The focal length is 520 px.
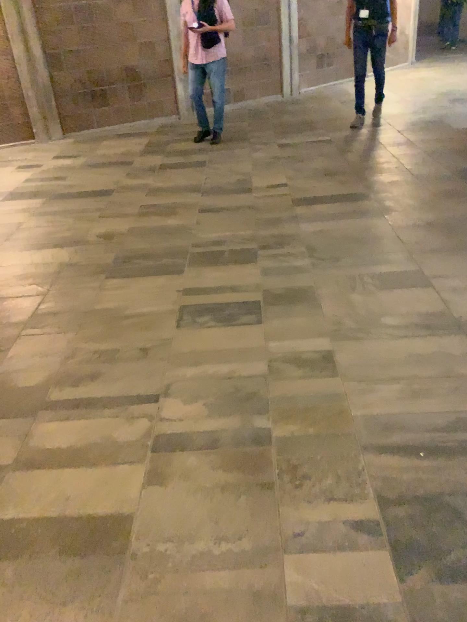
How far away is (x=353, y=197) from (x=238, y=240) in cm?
116

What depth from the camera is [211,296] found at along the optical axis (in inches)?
114

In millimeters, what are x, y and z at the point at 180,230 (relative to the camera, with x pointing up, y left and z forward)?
(536, 383, 3785)

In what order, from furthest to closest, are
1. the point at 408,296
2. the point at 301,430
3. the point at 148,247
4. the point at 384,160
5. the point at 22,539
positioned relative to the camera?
the point at 384,160 > the point at 148,247 > the point at 408,296 > the point at 301,430 > the point at 22,539

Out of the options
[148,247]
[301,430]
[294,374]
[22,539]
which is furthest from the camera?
[148,247]

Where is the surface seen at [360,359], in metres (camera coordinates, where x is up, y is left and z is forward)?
(-0.24, -0.56, 2.27)

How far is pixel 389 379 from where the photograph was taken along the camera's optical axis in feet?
7.01

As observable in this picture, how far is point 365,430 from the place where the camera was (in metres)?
1.90

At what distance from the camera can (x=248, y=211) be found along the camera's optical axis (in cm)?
403

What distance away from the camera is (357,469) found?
1.75 metres

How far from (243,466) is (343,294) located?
129 cm

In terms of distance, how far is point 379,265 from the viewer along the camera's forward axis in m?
3.05

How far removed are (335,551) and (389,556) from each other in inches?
5.8

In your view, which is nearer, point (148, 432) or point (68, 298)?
point (148, 432)

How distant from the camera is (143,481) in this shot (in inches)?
70.0

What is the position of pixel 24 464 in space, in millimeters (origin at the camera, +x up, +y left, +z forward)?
(-586, 762, 1898)

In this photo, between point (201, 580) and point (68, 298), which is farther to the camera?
point (68, 298)

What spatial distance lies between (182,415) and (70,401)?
19.9 inches

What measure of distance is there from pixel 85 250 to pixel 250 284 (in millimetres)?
1324

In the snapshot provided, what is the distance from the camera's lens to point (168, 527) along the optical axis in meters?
1.61

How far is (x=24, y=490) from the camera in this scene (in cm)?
179

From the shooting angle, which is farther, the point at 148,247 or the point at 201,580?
the point at 148,247

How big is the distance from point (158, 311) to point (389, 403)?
52.1 inches
